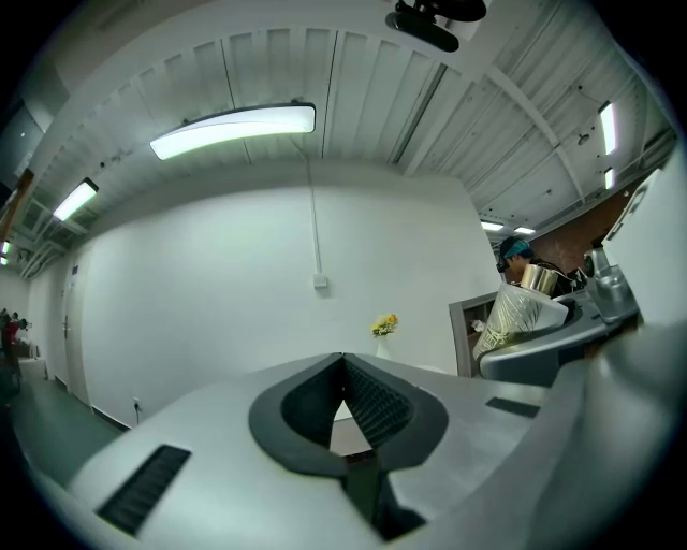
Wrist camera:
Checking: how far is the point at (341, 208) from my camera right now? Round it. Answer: 124 cm
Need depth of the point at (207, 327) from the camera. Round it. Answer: 87 cm
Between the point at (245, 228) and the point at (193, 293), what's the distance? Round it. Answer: 61 cm
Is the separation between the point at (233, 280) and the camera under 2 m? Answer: Yes
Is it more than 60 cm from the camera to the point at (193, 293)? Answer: Yes
